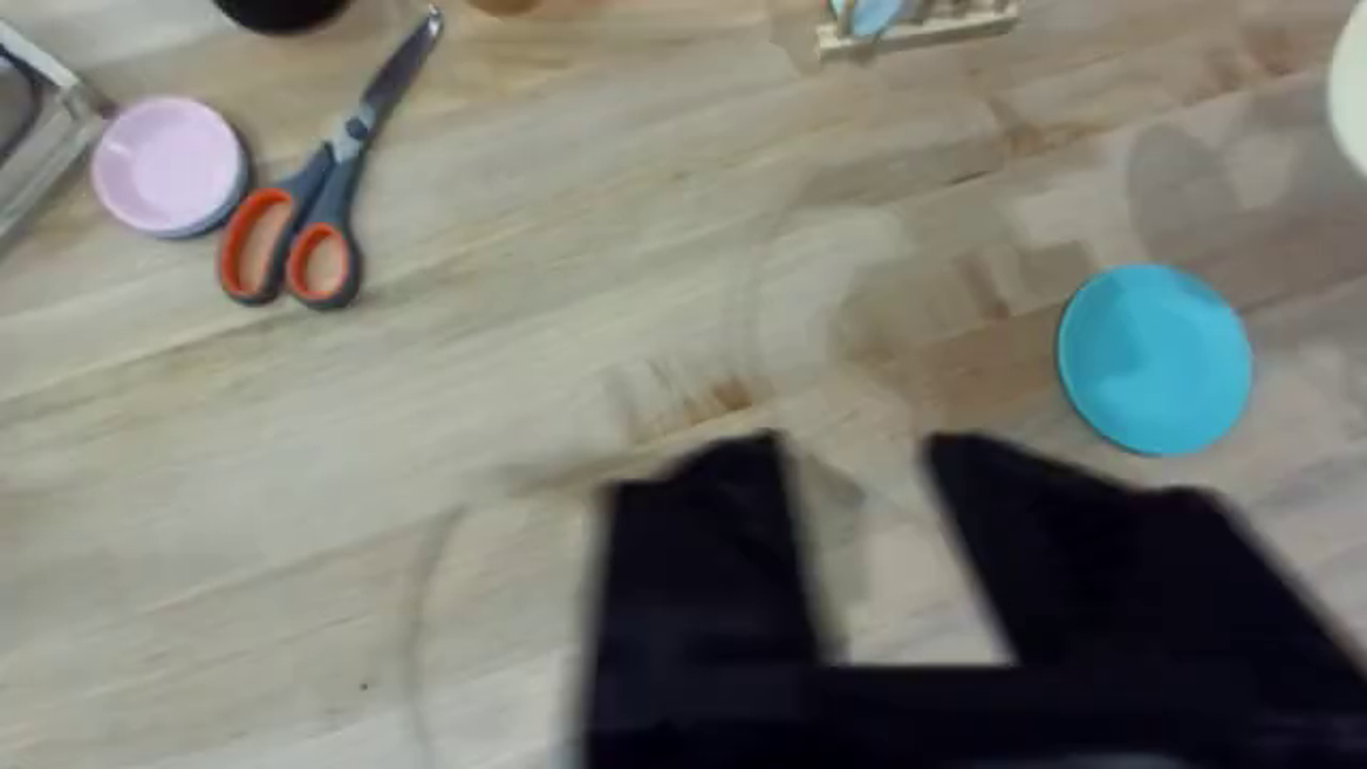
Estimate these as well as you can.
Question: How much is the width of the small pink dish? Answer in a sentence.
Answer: I'd say 0.086 meters.

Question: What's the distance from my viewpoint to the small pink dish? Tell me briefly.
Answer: Depth: 0.445 meters.

